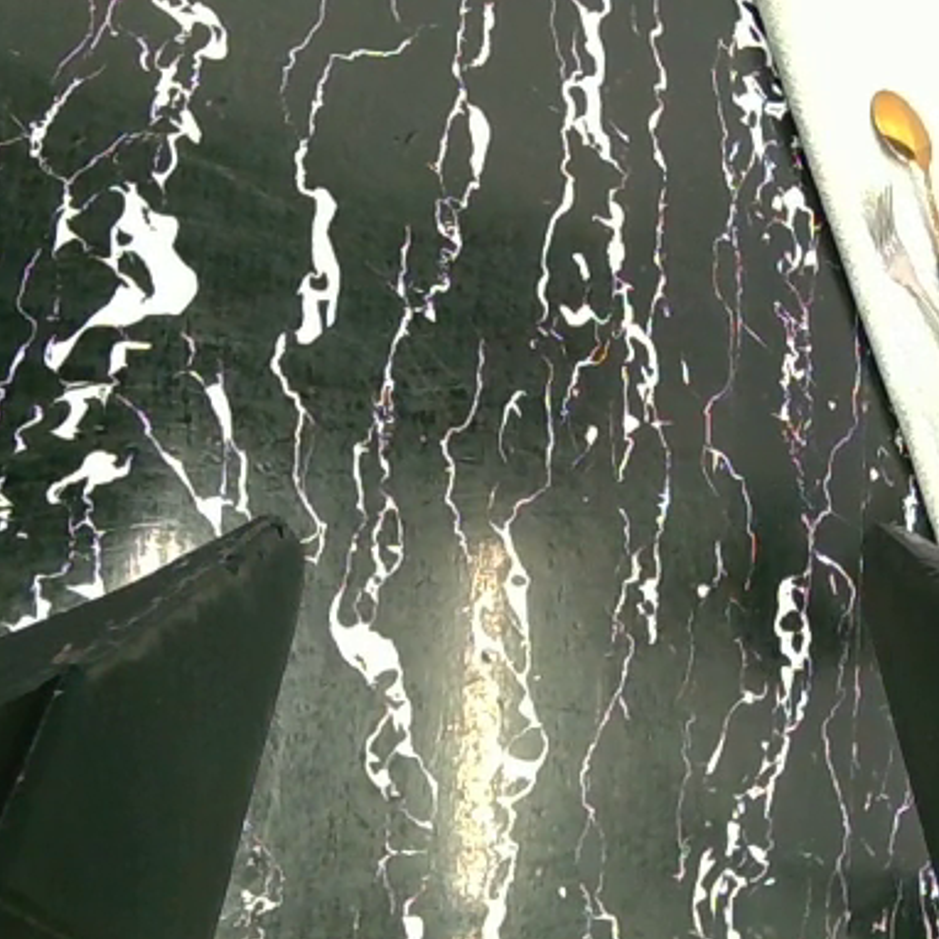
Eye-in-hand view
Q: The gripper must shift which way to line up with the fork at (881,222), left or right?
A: Right
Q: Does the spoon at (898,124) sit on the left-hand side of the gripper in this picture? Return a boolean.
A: False
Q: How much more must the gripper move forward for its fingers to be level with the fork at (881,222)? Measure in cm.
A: About 33.0 centimeters
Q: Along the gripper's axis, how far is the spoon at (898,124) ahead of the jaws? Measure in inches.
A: About 15.0 inches
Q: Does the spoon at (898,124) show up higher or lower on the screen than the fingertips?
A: Higher
